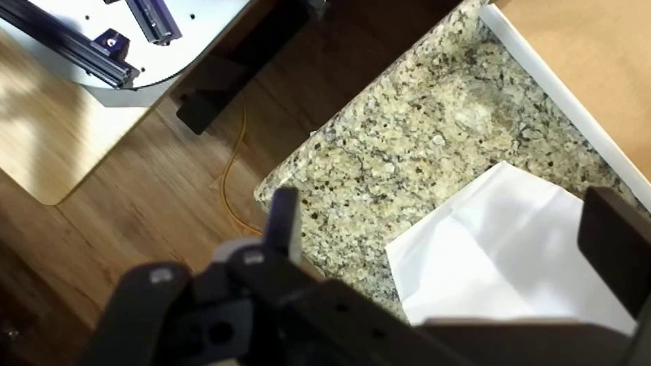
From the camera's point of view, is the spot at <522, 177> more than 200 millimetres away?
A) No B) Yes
B) Yes
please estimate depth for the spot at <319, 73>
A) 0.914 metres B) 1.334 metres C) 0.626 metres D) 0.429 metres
B) 1.334 metres
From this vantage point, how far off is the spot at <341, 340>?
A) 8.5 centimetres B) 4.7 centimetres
A) 8.5 centimetres
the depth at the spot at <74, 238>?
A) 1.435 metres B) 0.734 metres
A) 1.435 metres
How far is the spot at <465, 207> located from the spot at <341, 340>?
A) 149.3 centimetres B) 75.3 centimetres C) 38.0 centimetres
C) 38.0 centimetres
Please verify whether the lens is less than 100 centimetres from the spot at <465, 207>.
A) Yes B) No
A) Yes
